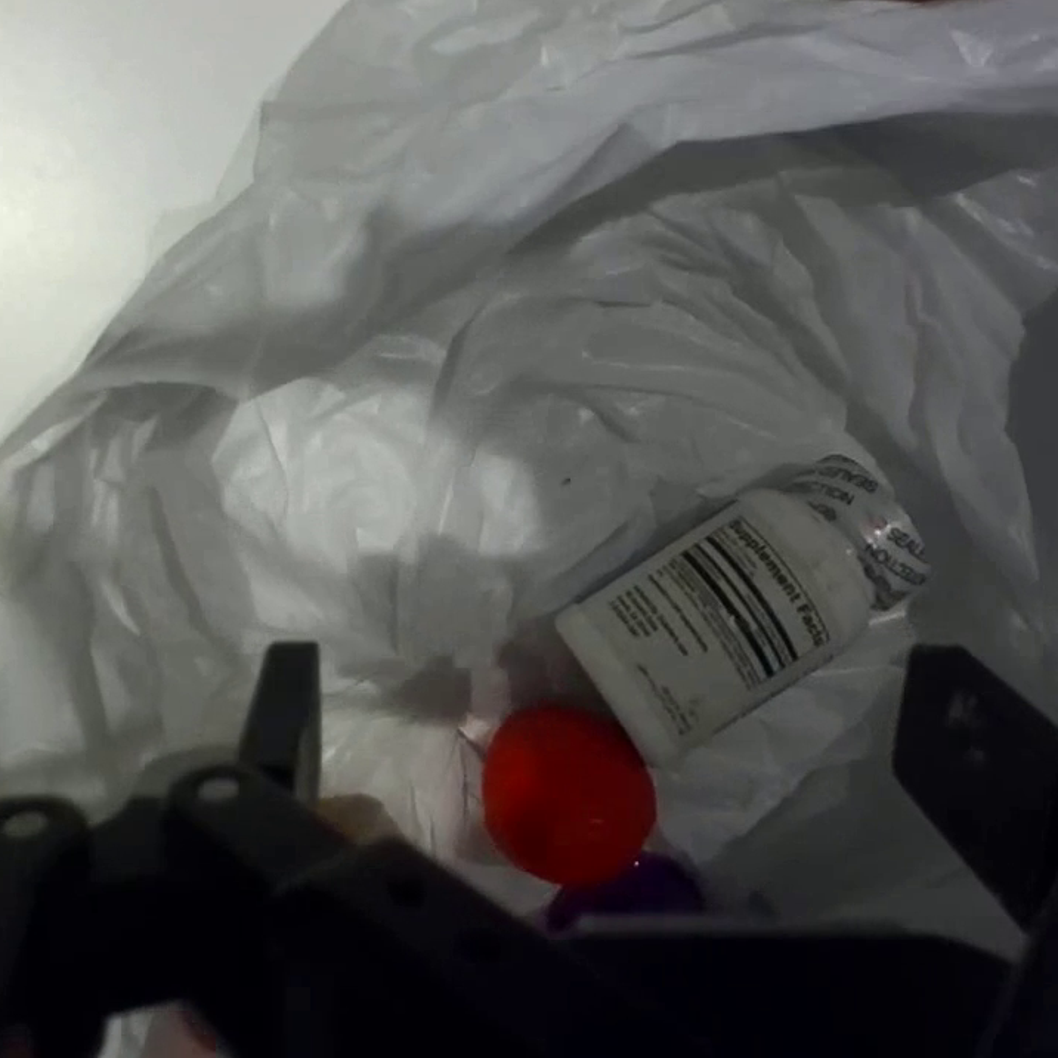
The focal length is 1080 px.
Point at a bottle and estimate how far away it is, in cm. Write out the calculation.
Location: (749, 602)
Edge pixels: (604, 696), (896, 503)
Span in the image = √((896 − 604)² + (696 − 503)²) = 350 px
Physical span ≈ 8.4 cm
Depth = focal length × physical span / span in the image = 1080 × 8.4 / 350 = 25.9 cm
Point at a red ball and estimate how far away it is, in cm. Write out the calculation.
Location: (565, 772)
Edge pixels: (568, 707), (568, 885)
Span in the image = 885 − 707 = 178 px
Physical span ≈ 4.4 cm
Depth = focal length × physical span / span in the image = 1080 × 4.4 / 178 = 26.7 cm
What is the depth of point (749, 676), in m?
0.26
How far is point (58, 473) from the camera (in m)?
0.19
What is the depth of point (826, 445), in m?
0.29
